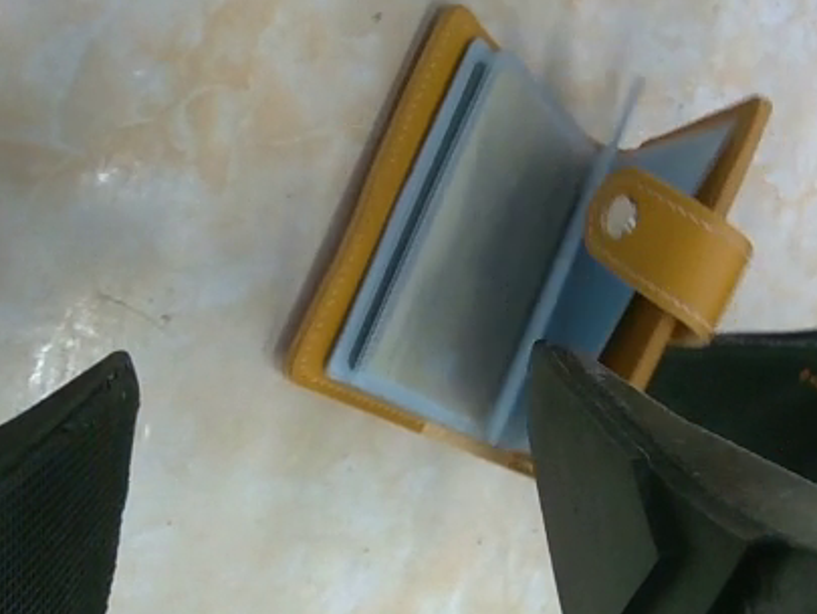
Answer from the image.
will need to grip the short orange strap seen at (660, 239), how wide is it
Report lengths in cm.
approx. 2.2cm
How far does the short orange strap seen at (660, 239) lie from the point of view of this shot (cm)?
approx. 18.1cm
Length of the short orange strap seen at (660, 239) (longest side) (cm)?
approx. 3.5cm
